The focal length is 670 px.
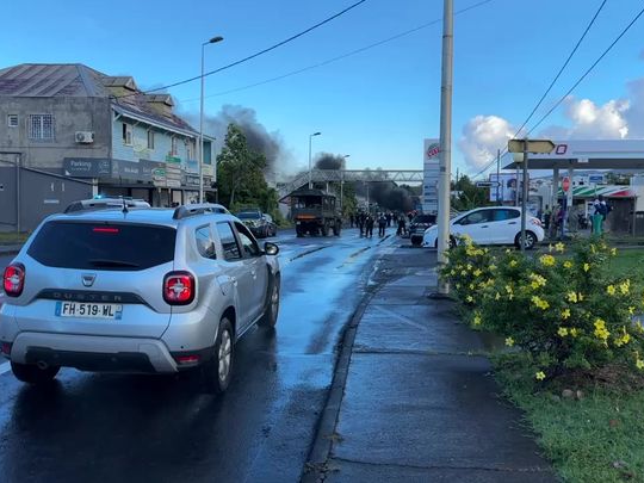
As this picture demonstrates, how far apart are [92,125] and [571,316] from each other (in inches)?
1366

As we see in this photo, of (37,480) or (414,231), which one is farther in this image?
(414,231)

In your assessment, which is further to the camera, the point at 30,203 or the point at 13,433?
the point at 30,203

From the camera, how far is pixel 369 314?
10.2 m

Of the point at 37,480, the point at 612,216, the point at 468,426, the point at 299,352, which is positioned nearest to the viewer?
the point at 37,480

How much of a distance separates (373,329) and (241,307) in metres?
2.52

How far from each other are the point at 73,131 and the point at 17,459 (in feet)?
114

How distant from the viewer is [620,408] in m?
5.15

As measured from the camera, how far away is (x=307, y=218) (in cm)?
4293

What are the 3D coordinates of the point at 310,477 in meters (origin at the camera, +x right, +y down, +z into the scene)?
(-0.07, 1.46, 4.17)

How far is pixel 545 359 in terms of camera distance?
18.0 ft

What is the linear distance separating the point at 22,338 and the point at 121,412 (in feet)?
3.27

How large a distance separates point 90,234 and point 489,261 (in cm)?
593

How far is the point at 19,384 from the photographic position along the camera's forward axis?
20.9 feet

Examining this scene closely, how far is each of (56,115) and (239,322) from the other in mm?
33639

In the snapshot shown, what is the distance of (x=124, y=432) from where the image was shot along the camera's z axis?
5.13m

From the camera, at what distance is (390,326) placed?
9.16 meters

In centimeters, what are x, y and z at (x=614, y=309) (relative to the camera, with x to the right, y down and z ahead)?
(241, 56, 552)

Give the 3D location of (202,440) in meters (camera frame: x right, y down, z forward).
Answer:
(-0.88, 1.46, 4.97)

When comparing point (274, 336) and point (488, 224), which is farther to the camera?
point (488, 224)

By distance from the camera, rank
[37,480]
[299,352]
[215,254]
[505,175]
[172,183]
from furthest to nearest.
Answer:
[505,175] > [172,183] > [299,352] > [215,254] > [37,480]

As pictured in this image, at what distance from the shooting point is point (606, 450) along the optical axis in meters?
4.31

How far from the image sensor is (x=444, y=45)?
11842 millimetres
